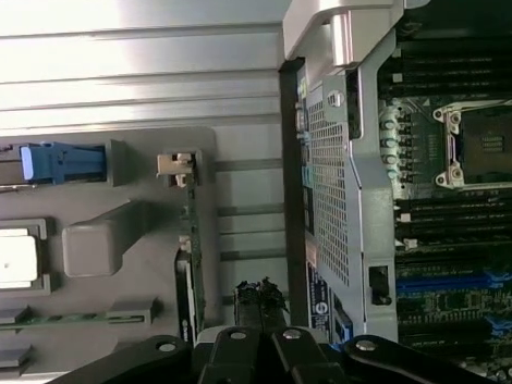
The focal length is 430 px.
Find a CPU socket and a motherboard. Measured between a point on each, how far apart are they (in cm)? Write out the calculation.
CPU socket: pixel (492, 135), depth ≈ 36.2 cm
Motherboard: pixel (485, 115), depth ≈ 36.1 cm
Offset in the image plane ≈ 1.8 cm
Depth offset = 36.2 - 36.1 = 0.1 cm
Total distance = sqrt(offset in the image plane^2 + depth offset^2) = sqrt(1.8^2 + 0.1^2) = 1.8 cm
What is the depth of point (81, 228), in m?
0.231
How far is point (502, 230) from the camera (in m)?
0.365
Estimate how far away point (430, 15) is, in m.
0.290
